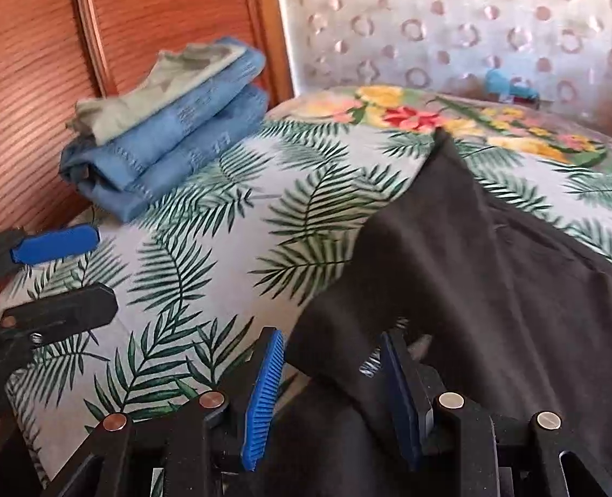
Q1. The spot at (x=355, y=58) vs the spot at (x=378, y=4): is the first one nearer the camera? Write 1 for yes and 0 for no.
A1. 0

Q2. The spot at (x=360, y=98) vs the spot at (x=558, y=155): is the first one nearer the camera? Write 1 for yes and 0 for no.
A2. 0

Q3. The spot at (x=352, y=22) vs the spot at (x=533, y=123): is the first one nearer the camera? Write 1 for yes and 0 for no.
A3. 0

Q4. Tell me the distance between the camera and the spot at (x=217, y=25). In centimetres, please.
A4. 93.5 cm.

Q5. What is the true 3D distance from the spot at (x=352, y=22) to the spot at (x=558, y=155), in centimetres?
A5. 154.4 cm.

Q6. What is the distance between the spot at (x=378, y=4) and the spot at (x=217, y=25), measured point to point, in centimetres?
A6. 119.0 cm.

